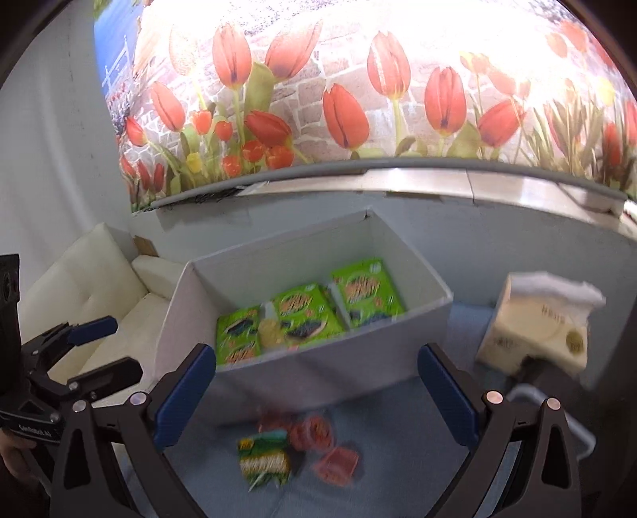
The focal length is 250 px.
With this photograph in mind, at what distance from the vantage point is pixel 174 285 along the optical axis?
2.662 ft

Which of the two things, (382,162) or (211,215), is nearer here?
(382,162)

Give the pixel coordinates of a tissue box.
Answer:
(536, 331)

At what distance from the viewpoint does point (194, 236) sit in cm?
70.5

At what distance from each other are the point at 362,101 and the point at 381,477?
44.4 cm

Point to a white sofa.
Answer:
[92, 286]

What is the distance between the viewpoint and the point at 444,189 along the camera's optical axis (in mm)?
326

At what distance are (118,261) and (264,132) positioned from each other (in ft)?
3.456

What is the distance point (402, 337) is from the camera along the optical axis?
195 millimetres

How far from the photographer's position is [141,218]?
853 mm

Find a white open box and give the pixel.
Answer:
(279, 367)

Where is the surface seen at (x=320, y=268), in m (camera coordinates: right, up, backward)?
(0.011, 0.011, -0.383)

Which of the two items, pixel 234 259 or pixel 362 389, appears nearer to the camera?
pixel 362 389

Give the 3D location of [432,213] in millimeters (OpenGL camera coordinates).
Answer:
(184, 96, -340)

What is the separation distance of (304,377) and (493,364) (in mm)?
223

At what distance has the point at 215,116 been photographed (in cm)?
35.0

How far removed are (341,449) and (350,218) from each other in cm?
29.2

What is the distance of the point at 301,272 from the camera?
0.381m

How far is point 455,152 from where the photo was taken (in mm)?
265

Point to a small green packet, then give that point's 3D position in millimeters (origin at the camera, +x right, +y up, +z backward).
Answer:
[264, 458], at (-47, -177, -184)

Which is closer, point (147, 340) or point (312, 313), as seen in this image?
point (312, 313)
